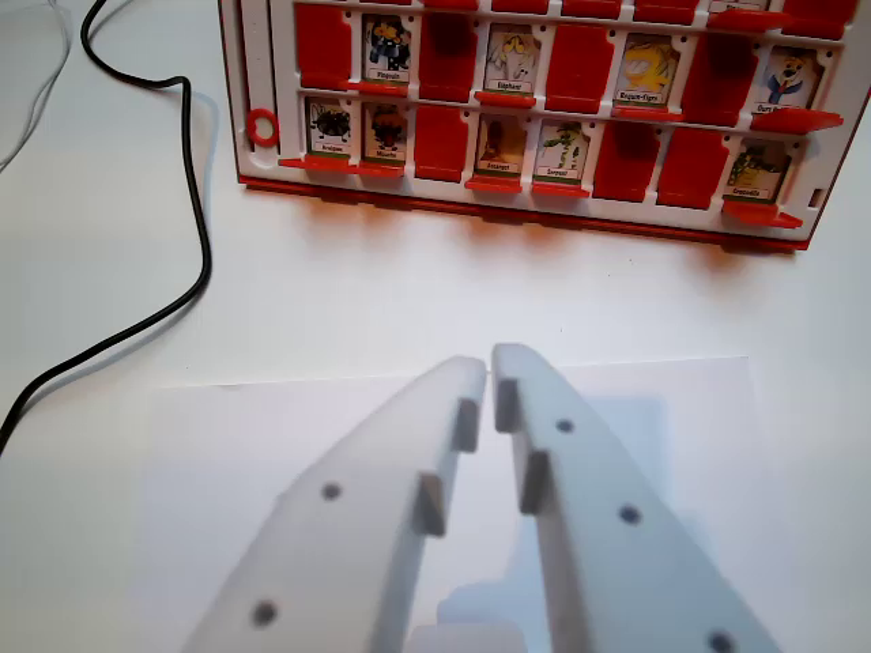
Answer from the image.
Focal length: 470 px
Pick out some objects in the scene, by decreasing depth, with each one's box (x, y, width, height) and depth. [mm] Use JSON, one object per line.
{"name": "white cable", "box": [0, 0, 72, 173], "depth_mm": 317}
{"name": "small animal picture card", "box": [306, 98, 45, 60], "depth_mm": 254}
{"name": "small animal picture card", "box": [363, 103, 44, 62], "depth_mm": 251}
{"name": "small animal picture card", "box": [475, 116, 52, 61], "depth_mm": 243}
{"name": "small animal picture card", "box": [533, 121, 55, 63], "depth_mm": 240}
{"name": "small animal picture card", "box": [363, 15, 48, 69], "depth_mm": 235}
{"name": "small animal picture card", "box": [724, 140, 67, 63], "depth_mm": 226}
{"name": "white paper sheet", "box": [133, 358, 665, 295], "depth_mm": 226}
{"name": "small animal picture card", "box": [484, 23, 56, 72], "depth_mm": 224}
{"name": "red board game", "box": [219, 0, 652, 250], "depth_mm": 220}
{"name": "small animal picture card", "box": [615, 34, 64, 72], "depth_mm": 215}
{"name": "small animal picture card", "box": [754, 46, 69, 67], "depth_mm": 207}

